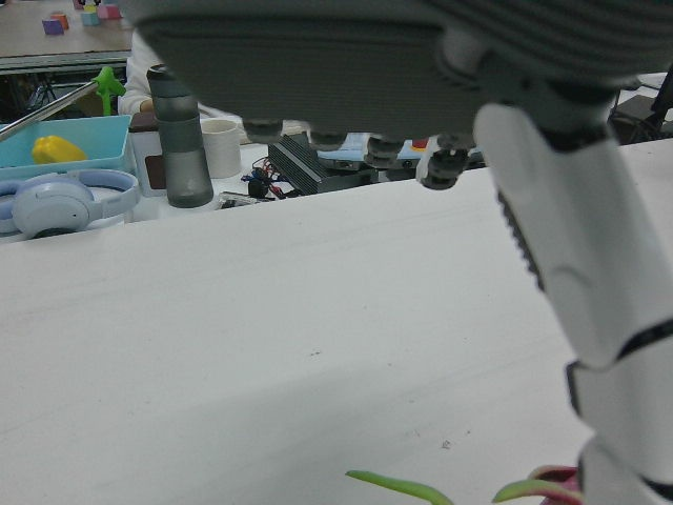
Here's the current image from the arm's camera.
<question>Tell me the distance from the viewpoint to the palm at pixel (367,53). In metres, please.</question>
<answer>0.084 metres.</answer>
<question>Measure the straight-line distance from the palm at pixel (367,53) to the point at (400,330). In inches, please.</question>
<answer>16.2 inches.</answer>
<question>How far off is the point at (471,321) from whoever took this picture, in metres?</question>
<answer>0.488 metres.</answer>
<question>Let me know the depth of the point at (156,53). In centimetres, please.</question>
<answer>9.0 centimetres.</answer>
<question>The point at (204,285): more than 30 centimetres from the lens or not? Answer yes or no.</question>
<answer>Yes.</answer>
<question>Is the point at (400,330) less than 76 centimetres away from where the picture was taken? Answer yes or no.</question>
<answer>Yes.</answer>
